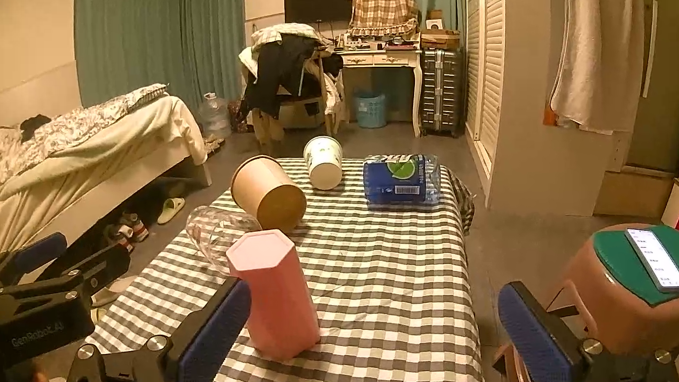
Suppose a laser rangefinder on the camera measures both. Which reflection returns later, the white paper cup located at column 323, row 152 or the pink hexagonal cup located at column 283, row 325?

the white paper cup

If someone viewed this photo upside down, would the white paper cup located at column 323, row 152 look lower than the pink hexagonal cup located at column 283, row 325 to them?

yes

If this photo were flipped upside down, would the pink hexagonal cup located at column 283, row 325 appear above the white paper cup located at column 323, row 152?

yes

